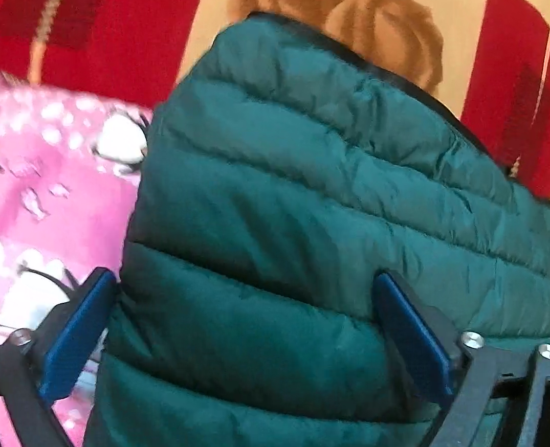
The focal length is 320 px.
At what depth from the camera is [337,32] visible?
0.213 metres

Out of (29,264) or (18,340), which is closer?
(18,340)

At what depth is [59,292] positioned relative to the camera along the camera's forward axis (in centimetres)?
11.7

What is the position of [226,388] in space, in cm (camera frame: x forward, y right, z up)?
(9.8, -1.5, -5.8)

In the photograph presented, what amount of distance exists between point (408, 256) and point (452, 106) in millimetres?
211

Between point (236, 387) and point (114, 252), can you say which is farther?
point (114, 252)

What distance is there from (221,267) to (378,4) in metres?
0.240

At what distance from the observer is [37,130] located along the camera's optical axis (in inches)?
6.04

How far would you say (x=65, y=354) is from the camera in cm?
6.8

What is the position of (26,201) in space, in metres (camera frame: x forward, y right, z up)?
(0.132, -0.133, 0.008)

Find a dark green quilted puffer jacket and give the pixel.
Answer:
[332,212]

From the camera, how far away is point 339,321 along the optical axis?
0.359 ft

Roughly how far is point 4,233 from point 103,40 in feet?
0.555

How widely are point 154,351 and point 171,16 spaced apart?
8.90 inches

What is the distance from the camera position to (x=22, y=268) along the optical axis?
0.368ft

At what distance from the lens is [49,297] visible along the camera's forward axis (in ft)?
0.370

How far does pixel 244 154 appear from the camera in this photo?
11.4 centimetres

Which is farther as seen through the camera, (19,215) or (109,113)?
(109,113)
